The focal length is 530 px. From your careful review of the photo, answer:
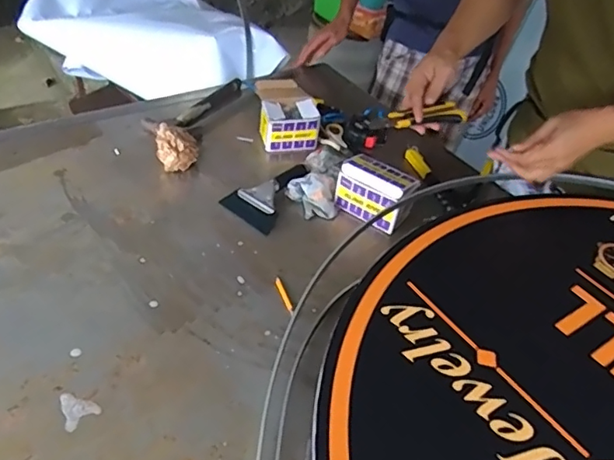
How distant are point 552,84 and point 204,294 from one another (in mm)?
721

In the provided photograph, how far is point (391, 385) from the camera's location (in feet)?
1.89

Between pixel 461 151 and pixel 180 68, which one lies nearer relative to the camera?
pixel 180 68

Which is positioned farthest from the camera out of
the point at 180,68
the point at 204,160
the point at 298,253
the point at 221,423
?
the point at 180,68

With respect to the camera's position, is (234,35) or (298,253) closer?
(298,253)

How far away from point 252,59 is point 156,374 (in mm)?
981

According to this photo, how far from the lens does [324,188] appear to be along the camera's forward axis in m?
1.01

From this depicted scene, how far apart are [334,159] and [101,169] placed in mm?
467

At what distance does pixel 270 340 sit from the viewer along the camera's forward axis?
79.9 centimetres

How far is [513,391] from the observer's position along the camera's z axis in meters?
0.58

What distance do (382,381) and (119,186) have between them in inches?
26.70

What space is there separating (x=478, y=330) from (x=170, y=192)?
641 millimetres

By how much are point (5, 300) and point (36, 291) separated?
0.146 ft

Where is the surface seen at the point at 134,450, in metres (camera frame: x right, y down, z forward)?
(-0.209, 0.267, 0.648)

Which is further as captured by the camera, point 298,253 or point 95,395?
point 298,253

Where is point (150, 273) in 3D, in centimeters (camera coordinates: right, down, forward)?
(-25.5, 7.1, 86.9)

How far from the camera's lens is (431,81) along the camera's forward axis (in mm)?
900

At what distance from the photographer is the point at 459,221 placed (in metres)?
0.79

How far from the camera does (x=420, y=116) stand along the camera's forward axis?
2.881 feet

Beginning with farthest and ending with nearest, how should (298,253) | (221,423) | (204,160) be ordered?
1. (204,160)
2. (298,253)
3. (221,423)

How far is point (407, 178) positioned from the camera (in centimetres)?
99.3

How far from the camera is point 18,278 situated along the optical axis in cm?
84.7

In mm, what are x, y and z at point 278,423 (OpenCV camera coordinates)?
(-36, 244, 676)
